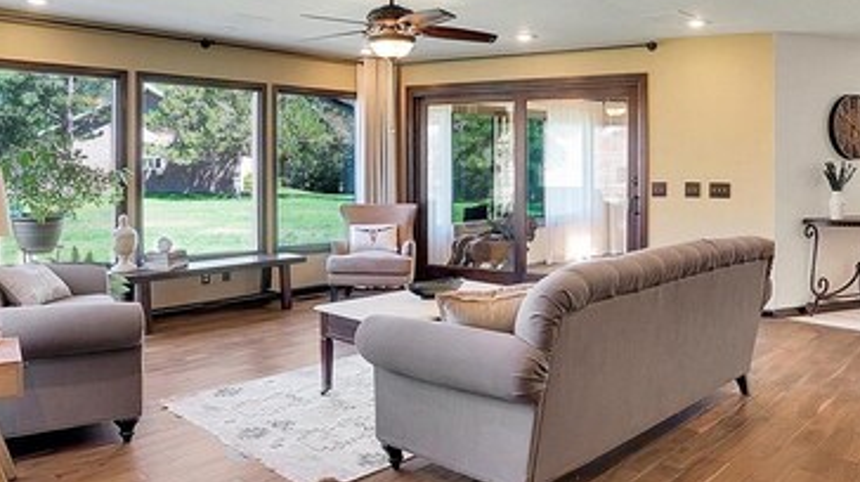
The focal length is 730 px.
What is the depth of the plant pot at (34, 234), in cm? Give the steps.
Opposite edges: (12, 231), (62, 231)
Real size ≈ 36.0 cm
Apparent size = 62 - 12 = 50 px
Depth = focal length * real size / apparent size = 730 * 36.0 / 50 = 525.6 cm
